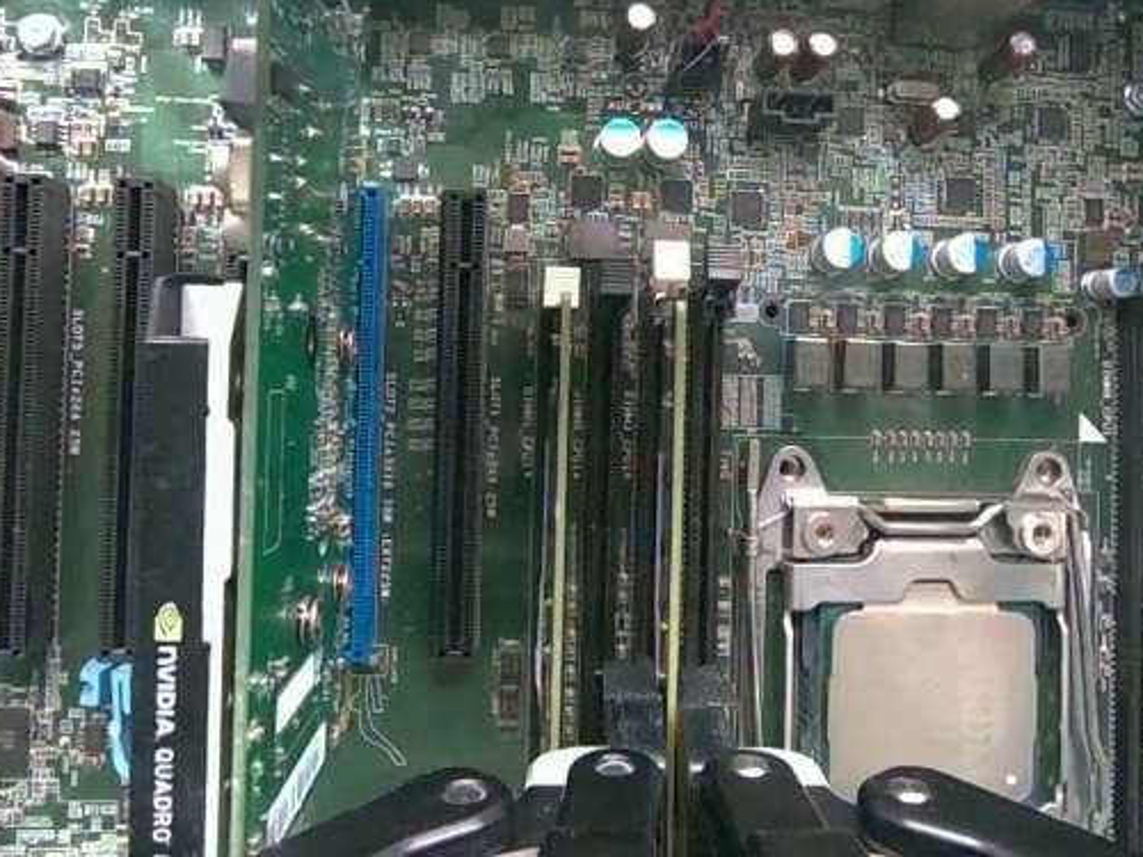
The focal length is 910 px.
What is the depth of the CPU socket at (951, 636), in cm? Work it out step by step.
Real size ≈ 7.3 cm
Edges: (753, 633), (1096, 639)
Apparent size = √((1096 − 753)² + (639 − 633)²) = 343 px
Distance from the camera = focal length × real size / apparent size = 910 × 7.3 / 343 = 19.4 cm
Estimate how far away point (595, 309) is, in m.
0.180
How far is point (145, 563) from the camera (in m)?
0.110
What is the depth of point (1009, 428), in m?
0.192
